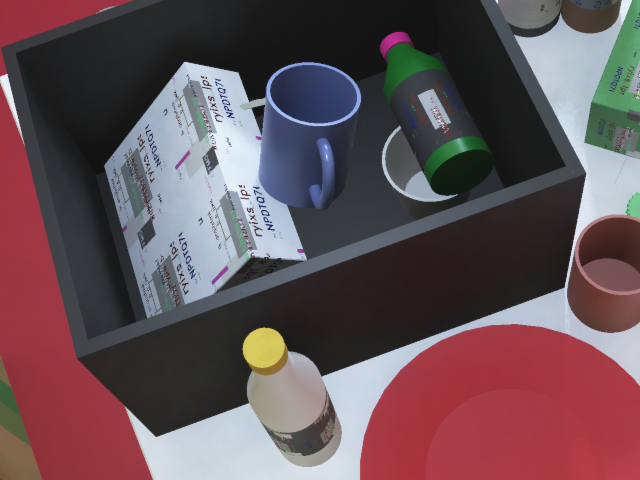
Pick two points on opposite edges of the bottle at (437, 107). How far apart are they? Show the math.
Physical size ≈ 5.7 cm
Edges: (400, 126), (459, 97)
Apparent size = sqrt((459 - 400)^2 + (126 - 97)^2) = 66 px
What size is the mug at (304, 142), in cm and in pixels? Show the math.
Physical size ≈ 12.2 cm
Edges: (293, 206), (319, 63)
Apparent size = sqrt((319 - 293)^2 + (206 - 63)^2) = 145 px
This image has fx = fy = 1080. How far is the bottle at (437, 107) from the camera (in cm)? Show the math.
Distance from the camera = focal length * physical size / apparent size = 1080 * 5.7 / 66 = 93.3 cm
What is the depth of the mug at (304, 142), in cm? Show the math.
Distance from the camera = focal length * physical size / apparent size = 1080 * 12.2 / 145 = 90.9 cm
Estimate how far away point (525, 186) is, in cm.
80.6
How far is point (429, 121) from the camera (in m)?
0.93
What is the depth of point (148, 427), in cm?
96.2
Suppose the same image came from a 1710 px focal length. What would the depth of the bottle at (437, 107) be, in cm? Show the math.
Distance from the camera = focal length * physical size / apparent size = 1710 * 5.7 / 66 = 147.7 cm
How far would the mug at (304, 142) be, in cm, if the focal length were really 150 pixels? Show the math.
Distance from the camera = focal length * physical size / apparent size = 150 * 12.2 / 145 = 12.6 cm
